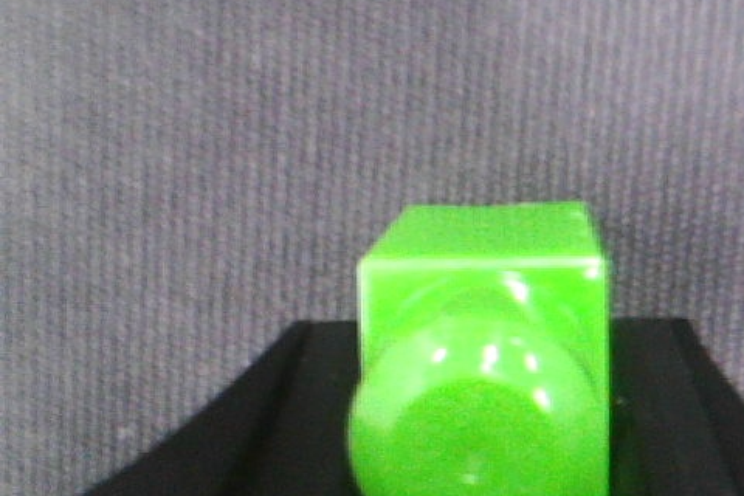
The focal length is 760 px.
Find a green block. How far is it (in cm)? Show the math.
Pixel: (481, 427)
Edges: (363, 381), (608, 381)
Size in pixels = 608 - 363 = 245 px
Real size ~ 2.7 cm
Distance = focal length * real size / size in pixels = 760 * 2.7 / 245 = 8.4 cm
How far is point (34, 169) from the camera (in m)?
0.14
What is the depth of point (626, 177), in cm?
13.6
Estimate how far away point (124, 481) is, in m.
0.07
